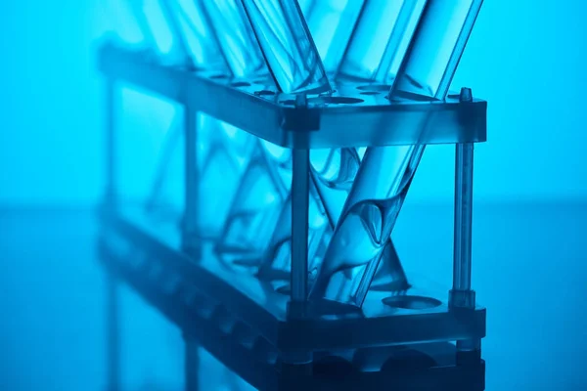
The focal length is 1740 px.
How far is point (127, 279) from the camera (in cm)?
68.7
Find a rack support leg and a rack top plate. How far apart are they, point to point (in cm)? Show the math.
Rack support leg: pixel (299, 256), depth ≈ 55.3 cm
Rack top plate: pixel (310, 114), depth ≈ 54.6 cm
Offset across the image ≈ 4.5 cm
Depth offset = 55.3 - 54.6 = 0.7 cm
Straight-line distance = √(offset across the image² + depth offset²) = √(4.5² + 0.7²) = 4.6 cm
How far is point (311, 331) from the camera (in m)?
0.55
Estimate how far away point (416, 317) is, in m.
0.56
